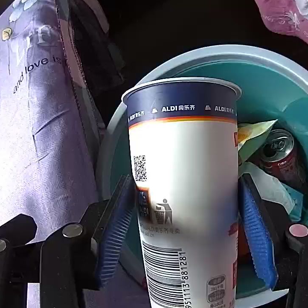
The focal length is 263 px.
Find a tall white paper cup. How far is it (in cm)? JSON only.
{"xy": [186, 195], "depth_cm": 9.7}
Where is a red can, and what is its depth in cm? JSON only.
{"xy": [280, 157], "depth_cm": 32.4}
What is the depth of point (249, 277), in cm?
19.9
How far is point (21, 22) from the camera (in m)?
0.34
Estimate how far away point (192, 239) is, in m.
0.10
